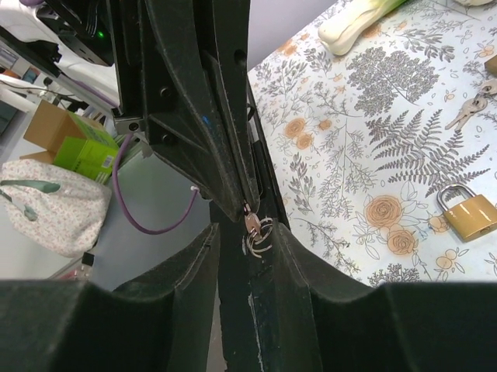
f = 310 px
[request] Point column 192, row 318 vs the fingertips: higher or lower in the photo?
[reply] Lower.
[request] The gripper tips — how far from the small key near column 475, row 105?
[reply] 0.325 meters.
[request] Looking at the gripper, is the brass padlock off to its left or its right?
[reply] Right.
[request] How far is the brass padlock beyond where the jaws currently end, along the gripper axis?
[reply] 0.073 meters.
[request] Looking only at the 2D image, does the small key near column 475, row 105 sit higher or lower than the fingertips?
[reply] Higher.
